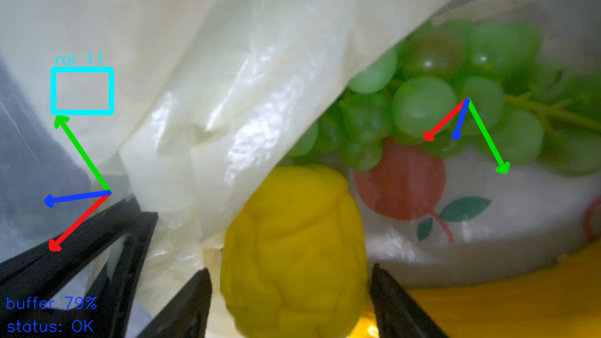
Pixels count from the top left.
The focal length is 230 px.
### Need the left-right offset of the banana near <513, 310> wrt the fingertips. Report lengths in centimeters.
right: 9.2

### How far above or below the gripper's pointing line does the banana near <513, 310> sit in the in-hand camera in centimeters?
down: 0.8

